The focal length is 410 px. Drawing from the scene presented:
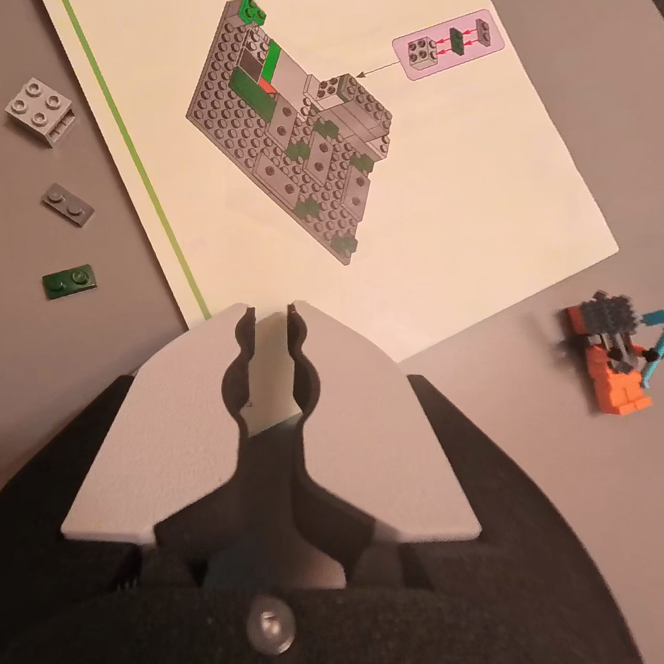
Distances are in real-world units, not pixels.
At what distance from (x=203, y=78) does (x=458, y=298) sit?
0.435ft

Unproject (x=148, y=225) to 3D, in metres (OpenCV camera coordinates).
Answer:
(-0.069, -0.039, 0.143)

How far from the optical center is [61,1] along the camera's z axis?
145 millimetres

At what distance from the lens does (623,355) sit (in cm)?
16.7

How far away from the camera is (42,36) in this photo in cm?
14.2

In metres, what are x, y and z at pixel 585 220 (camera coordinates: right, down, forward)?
(0.105, -0.047, 0.197)

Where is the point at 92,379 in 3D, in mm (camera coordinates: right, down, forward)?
(-83, 16, 131)

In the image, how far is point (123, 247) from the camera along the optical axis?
0.14 m

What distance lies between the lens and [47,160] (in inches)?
5.37

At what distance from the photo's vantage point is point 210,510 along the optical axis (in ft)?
0.21

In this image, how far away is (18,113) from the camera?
0.424ft

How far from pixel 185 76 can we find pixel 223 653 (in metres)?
0.18

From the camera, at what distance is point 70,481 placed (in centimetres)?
6.5

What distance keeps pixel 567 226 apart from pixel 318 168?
10.9 centimetres

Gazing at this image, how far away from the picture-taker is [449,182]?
0.594 ft
